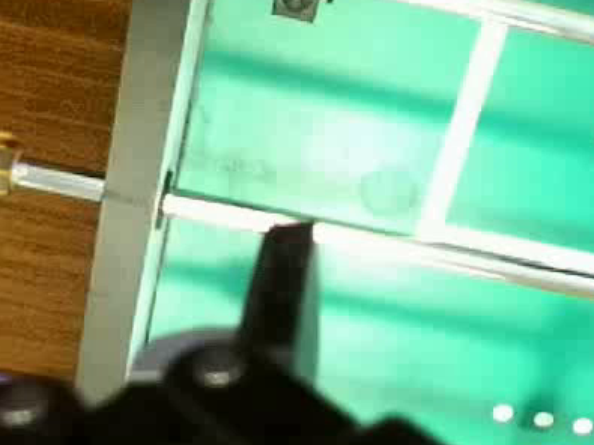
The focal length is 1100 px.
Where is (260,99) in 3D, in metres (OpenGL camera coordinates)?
(-0.021, 0.074, -0.666)

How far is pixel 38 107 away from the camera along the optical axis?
1512 mm

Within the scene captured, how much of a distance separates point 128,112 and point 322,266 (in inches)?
8.28

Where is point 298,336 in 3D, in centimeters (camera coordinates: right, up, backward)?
(0.0, -1.3, -13.1)

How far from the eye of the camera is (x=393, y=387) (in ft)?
2.61

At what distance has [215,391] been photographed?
11.4cm

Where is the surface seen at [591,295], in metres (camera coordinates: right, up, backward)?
(0.189, -0.047, -0.698)

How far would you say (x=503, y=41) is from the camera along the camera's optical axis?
63.9 centimetres

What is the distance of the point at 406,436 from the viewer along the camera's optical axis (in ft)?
0.32

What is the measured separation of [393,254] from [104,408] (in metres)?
0.59

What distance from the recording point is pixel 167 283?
2.423 feet

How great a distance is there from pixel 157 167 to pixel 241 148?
9.9 cm

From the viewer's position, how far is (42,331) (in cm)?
171.4

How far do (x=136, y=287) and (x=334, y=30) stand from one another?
0.19 metres

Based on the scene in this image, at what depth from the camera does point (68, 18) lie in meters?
1.44

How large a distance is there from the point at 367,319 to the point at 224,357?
0.65 m

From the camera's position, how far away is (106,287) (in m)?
0.64

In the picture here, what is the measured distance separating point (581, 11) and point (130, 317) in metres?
0.32
